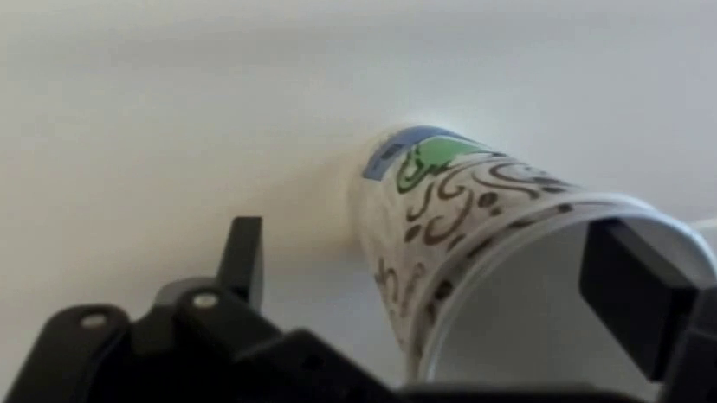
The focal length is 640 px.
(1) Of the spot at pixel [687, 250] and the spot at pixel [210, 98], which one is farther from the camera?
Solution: Between the spot at pixel [210, 98] and the spot at pixel [687, 250], the one lying at greater depth is the spot at pixel [210, 98].
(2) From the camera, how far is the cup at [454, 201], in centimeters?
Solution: The distance from the camera to the cup at [454, 201] comes out to 19.0 centimetres.
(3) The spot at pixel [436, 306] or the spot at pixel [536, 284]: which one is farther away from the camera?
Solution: In this photo, of the spot at pixel [436, 306] and the spot at pixel [536, 284], the more distant one is the spot at pixel [536, 284].
